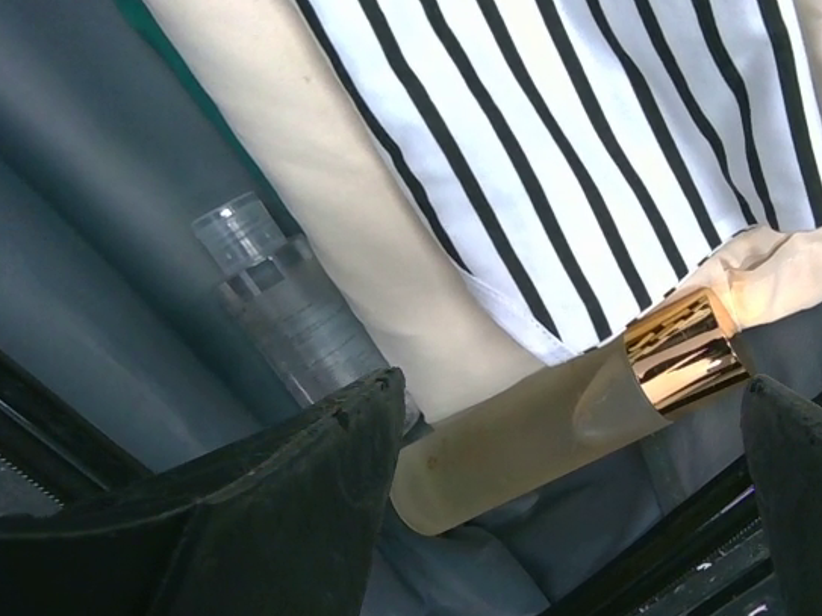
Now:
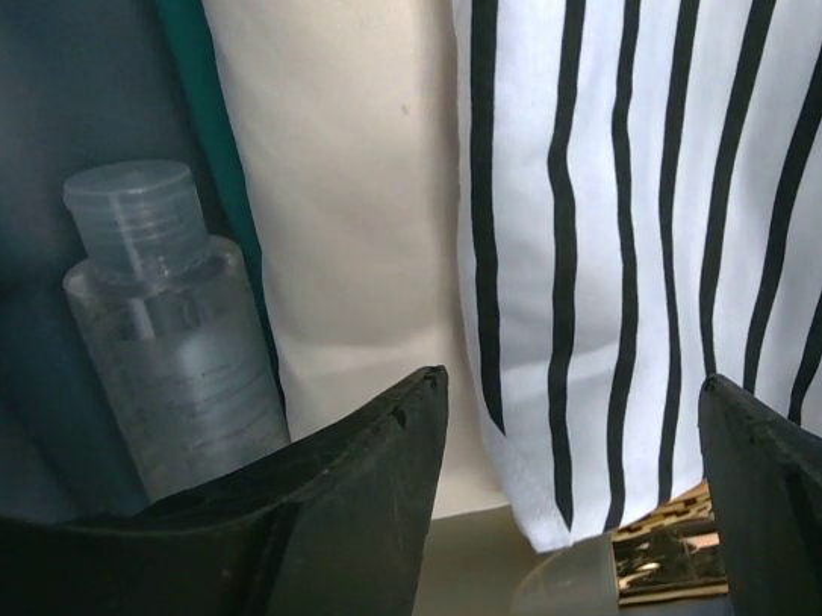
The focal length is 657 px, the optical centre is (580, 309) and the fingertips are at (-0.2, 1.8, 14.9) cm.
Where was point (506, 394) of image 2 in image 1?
[457, 243]
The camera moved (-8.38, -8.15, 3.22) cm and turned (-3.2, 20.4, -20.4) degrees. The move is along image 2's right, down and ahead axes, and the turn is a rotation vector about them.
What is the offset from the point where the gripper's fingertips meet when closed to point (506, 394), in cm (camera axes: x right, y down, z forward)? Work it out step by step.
Match in image 1: (457, 243)
Lens distortion: small
Without the rotation = (457, 243) rotated by (3.2, -20.4, 20.4) degrees = (233, 104)
Disparity in y = 104 - 394 = -290 px
Pixels from centre = 104 - 309 = -205 px
Depth = (focal length · move down - pixels from centre · move ahead) / disparity = (657 · (-8.15) - (-205) · 3.22) / (-290) = (-5354.55 - (-660.1)) / (-290) = -4694.45 / (-290) = 16.2 cm
Right of the camera = (x - centre x) · depth / focal length = (506 - 580) · 16.2 / 657 = -1.8 cm
Down from the camera = (y - centre y) · depth / focal length = (394 - 309) · 16.2 / 657 = 2.1 cm
From the fingertips = (right, down, depth) - fingertips = (-1.8, 2.1, 16.2) - (-0.2, 1.8, 14.9) = (-1.6, 0.3, 1.3) cm
If I closed now, would that point be between the fingertips? maybe
